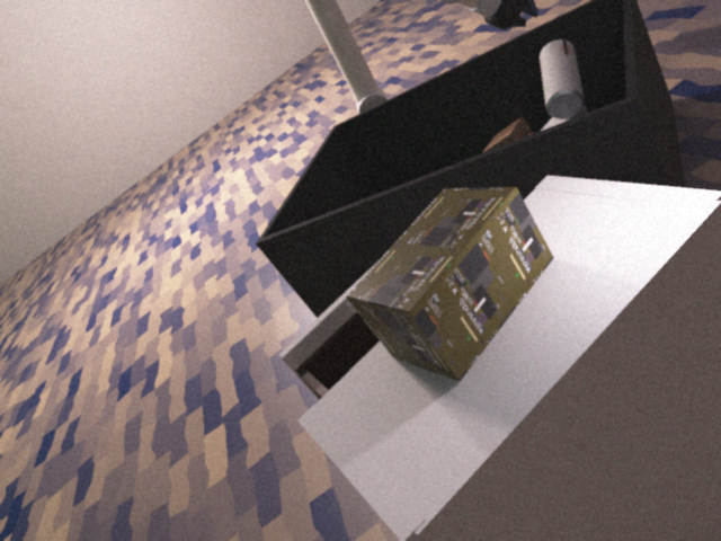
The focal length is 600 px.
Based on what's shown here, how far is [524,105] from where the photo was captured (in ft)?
3.610

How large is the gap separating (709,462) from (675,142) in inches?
23.17

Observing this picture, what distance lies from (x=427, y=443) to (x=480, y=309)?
9.5 cm

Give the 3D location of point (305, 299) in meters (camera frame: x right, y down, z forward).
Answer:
(-0.095, 0.050, 1.043)

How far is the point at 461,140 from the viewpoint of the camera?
1186 millimetres

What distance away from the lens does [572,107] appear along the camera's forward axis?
869mm

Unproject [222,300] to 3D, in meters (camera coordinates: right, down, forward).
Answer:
(-0.344, 0.075, 1.491)

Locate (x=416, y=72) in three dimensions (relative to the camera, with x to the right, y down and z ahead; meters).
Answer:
(0.192, -0.682, 2.060)

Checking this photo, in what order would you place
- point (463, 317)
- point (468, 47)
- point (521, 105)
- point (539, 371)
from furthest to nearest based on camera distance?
point (468, 47), point (521, 105), point (463, 317), point (539, 371)

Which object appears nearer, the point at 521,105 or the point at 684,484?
the point at 684,484

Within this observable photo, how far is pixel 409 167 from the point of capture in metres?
1.265

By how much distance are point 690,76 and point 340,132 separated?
0.658 meters

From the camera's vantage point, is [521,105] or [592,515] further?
[521,105]

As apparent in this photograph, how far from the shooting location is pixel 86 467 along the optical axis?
122.6 centimetres

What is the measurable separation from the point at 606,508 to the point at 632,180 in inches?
17.48

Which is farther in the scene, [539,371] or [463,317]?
[463,317]

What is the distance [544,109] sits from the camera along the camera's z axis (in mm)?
1094

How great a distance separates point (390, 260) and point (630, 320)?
0.162 meters

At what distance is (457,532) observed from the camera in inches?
13.43

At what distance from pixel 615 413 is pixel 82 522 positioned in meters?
1.020

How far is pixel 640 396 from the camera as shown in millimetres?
392

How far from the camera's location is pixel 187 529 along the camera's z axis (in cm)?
89.2

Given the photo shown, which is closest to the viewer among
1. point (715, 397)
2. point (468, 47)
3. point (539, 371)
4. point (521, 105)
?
point (539, 371)
